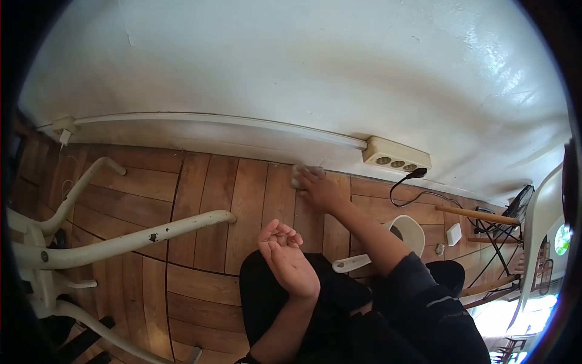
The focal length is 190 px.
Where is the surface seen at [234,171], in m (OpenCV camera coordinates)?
(-0.152, -0.039, 0.484)

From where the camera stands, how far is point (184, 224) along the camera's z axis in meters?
0.25

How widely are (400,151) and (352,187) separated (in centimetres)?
20.9

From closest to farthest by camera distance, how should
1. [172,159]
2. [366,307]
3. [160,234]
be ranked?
[160,234]
[366,307]
[172,159]

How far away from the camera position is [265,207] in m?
0.48

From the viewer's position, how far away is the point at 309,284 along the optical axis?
21.9cm

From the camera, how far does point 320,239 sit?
0.48 metres

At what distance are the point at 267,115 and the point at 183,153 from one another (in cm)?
29.8

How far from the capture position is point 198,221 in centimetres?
27.8

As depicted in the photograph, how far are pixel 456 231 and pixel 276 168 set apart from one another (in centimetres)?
77.2

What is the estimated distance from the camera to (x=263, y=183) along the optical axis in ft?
1.63

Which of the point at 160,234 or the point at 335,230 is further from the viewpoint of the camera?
the point at 335,230

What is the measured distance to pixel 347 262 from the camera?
1.262 ft

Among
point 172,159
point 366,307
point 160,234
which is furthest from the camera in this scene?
point 172,159

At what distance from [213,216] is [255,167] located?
22.5 cm

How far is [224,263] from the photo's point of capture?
0.41 meters

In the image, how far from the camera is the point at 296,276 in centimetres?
21.5

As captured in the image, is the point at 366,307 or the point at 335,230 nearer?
the point at 366,307

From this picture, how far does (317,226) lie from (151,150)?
530 mm

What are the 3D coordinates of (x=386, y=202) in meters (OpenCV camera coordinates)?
(0.308, 0.056, 0.548)

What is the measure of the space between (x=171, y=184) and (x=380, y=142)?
52.6cm

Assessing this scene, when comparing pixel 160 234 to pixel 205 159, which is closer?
pixel 160 234

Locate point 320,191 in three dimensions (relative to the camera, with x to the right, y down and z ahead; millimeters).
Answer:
(69, 15, 442)
